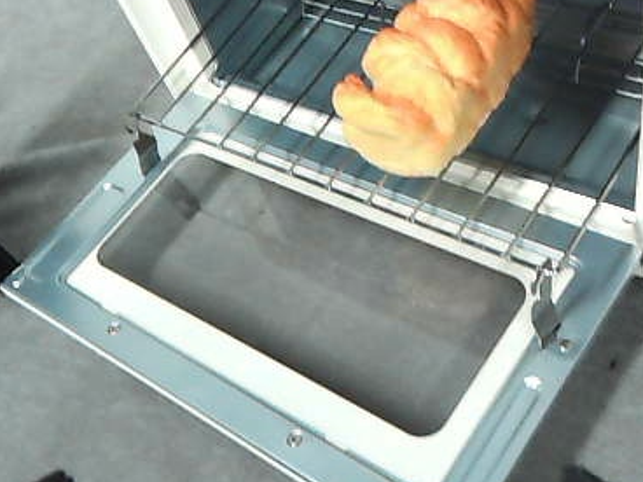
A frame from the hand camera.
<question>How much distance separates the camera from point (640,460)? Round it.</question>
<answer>33 cm</answer>
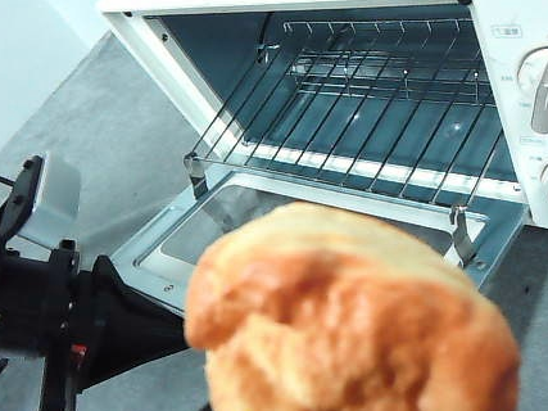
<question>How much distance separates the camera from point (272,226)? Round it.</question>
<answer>9 cm</answer>
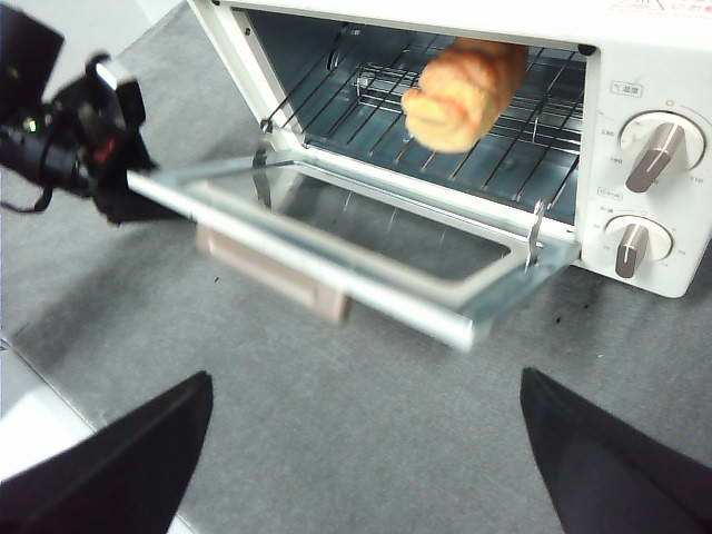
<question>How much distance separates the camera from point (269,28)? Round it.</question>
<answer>42 cm</answer>
